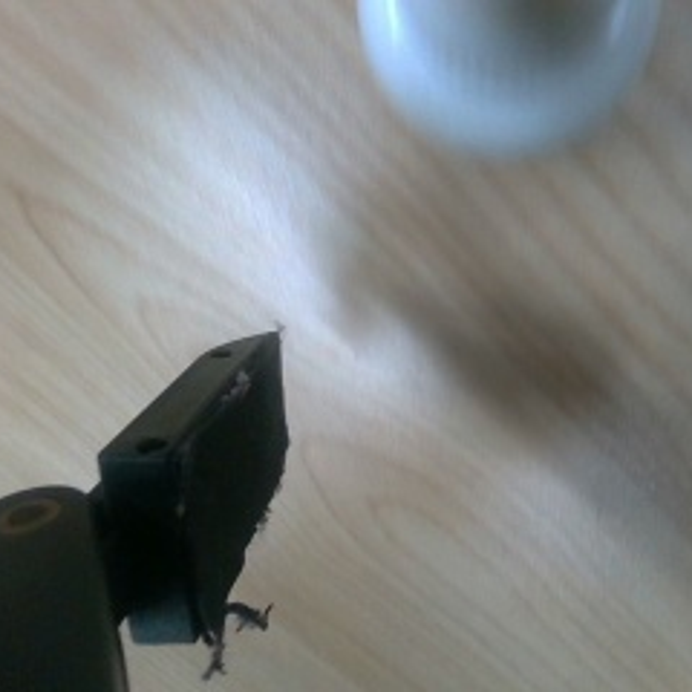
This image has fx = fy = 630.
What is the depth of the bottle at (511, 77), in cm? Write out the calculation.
Real size ≈ 4.5 cm
Endpoints: (376, 77), (635, 77)
Size in the image = 635 − 376 = 259 px
Depth = focal length × real size / size in the image = 630 × 4.5 / 259 = 10.9 cm
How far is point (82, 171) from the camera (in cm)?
12.2
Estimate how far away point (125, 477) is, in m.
0.065
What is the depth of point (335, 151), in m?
0.116
